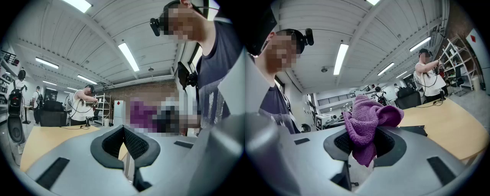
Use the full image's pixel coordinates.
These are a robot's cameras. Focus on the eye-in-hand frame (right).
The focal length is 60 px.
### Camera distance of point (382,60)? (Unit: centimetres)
278.6 cm

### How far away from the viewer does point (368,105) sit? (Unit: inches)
4.1 in

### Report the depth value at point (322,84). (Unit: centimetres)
295.7 cm

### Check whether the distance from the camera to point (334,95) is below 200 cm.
No

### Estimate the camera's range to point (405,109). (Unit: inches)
41.1 in

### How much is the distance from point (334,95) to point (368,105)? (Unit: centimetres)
487.5 cm

